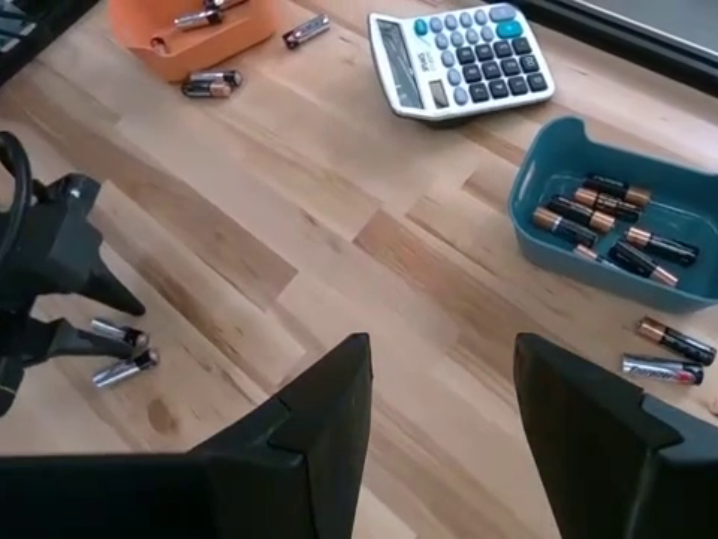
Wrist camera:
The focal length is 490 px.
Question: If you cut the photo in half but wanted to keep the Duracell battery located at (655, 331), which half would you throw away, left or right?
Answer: Left

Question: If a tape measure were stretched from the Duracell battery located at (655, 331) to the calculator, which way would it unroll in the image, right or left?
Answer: Left

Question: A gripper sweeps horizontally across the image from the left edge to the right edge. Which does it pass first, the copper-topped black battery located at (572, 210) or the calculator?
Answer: The calculator

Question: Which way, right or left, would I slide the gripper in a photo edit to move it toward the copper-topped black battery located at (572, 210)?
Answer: Right

